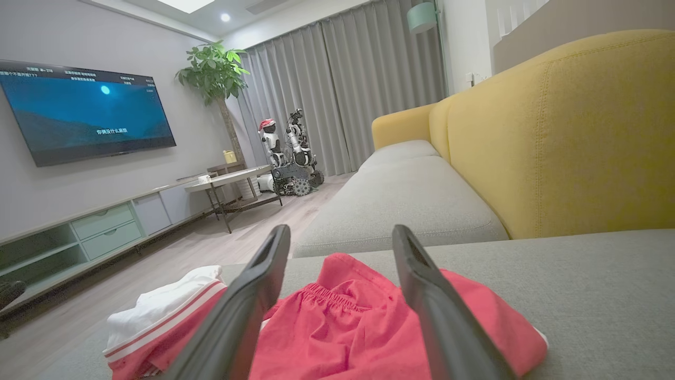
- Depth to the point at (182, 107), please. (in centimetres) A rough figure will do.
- 297 cm
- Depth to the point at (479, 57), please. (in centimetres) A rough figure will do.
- 173 cm
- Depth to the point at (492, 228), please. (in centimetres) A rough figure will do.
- 61 cm
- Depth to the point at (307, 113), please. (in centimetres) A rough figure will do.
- 379 cm
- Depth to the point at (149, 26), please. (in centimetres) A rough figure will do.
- 268 cm
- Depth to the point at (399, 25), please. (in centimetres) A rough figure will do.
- 318 cm
